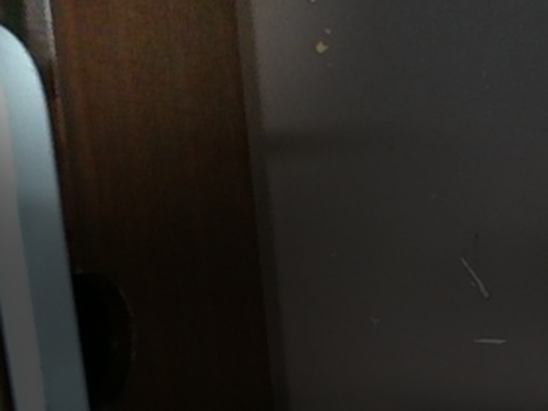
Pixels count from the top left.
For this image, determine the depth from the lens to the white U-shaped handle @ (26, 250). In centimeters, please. The white U-shaped handle @ (26, 250) sits about 15.0 centimetres away.
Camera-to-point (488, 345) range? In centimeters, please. I'd estimate 27.1 centimetres.
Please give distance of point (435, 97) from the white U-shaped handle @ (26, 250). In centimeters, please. 16.1 centimetres or so.
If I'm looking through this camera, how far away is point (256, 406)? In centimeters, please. Looks like 28.5 centimetres.
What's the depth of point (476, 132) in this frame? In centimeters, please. Around 26.0 centimetres.
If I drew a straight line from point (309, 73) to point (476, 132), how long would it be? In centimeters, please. That's roughly 6.6 centimetres.
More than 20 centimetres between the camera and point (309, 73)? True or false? true
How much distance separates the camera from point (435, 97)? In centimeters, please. I'd estimate 26.4 centimetres.
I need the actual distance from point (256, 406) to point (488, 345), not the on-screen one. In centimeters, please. Just about 8.8 centimetres.
